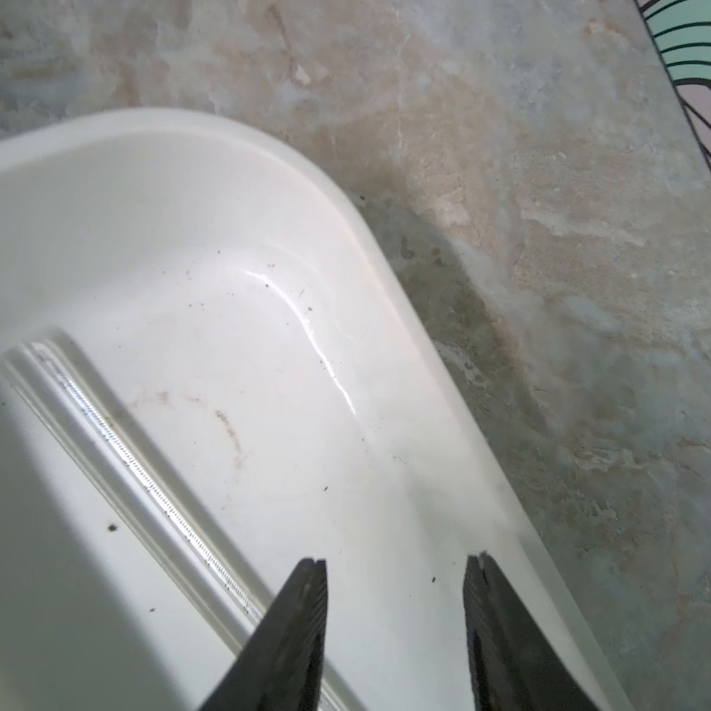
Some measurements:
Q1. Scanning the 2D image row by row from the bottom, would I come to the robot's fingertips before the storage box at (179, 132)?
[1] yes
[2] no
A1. 1

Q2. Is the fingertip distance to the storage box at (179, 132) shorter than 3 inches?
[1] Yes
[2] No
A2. 2

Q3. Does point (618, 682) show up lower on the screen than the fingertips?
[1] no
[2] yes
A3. 2

